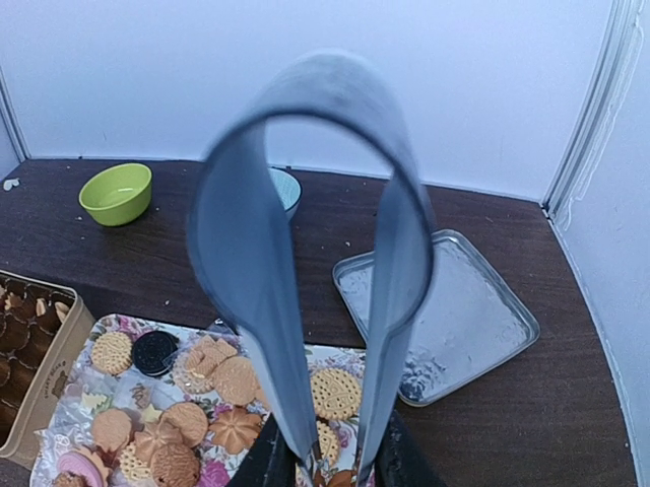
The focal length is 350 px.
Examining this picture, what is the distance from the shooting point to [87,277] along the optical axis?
0.357 m

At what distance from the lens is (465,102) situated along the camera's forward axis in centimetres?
46.9

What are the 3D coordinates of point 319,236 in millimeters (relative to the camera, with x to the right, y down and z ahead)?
(-14, -6, 436)

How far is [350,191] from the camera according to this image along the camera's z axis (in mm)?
514

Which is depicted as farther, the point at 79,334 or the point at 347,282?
the point at 347,282

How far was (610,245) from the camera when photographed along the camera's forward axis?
1.310 feet

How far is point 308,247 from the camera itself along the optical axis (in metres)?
0.421

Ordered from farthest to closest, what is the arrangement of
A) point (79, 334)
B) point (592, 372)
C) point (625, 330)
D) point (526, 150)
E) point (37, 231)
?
point (526, 150), point (37, 231), point (625, 330), point (592, 372), point (79, 334)

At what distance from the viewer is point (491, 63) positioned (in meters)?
0.421

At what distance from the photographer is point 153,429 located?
22.2 centimetres

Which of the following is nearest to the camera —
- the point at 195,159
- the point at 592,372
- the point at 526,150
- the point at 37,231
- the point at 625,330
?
the point at 592,372

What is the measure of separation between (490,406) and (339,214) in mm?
307

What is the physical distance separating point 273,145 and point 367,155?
0.511ft

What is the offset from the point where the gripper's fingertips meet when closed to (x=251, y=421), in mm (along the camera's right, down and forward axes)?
(-65, 91, 156)

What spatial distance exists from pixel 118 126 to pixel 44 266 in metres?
0.319

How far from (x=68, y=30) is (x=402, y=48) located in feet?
1.943

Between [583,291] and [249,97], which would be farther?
[249,97]

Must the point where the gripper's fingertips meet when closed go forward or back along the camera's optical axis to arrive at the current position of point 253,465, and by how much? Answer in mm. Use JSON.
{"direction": "back", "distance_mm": 32}

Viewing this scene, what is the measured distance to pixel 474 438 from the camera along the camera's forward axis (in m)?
0.251

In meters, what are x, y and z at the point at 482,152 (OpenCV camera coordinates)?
(0.252, -0.146, 0.518)

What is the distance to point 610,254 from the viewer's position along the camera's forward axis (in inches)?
15.67

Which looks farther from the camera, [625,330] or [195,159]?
[195,159]

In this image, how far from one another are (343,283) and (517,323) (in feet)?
0.673

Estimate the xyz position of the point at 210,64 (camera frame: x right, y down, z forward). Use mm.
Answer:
(-187, -277, 470)

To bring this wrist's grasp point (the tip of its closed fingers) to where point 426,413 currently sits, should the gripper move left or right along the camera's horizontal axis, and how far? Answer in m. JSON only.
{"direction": "right", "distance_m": 0.083}

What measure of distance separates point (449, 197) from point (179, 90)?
1.567ft

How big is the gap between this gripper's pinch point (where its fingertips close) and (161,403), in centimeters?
23.3
